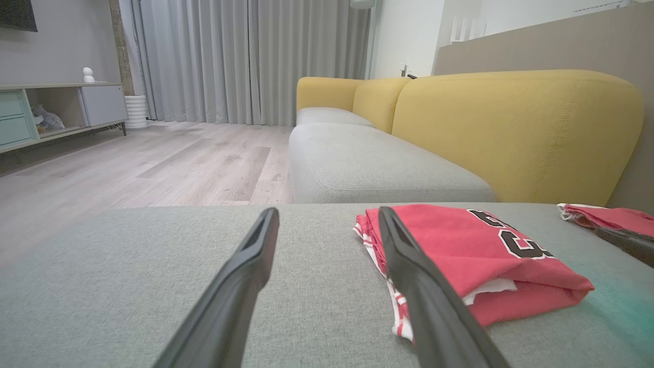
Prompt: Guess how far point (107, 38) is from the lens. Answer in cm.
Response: Around 248.6 centimetres

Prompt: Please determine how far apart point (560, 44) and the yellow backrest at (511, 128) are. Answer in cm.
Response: Around 48.9 centimetres

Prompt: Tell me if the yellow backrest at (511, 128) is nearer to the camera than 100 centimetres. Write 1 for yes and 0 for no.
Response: 1

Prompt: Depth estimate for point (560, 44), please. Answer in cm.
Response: Around 86.6 centimetres

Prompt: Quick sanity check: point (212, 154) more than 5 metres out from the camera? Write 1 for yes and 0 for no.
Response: 0

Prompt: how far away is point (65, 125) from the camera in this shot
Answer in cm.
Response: Around 193.1 centimetres

